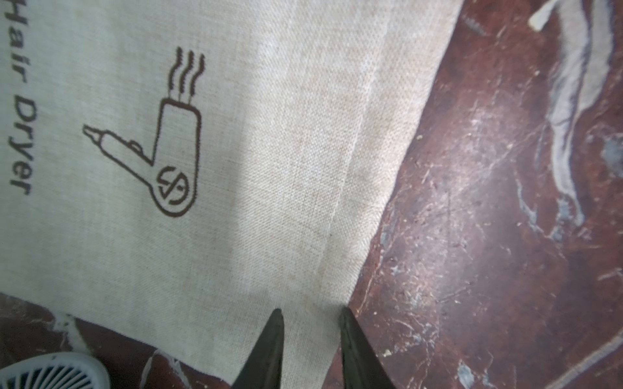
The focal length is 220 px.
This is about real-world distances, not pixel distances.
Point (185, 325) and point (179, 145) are 95 millimetres apart.
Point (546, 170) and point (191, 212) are 158 millimetres apart.
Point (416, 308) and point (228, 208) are 104 millimetres apart.
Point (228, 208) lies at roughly 108 millimetres from the camera.
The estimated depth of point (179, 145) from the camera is 104 millimetres.
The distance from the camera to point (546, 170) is 88 millimetres.
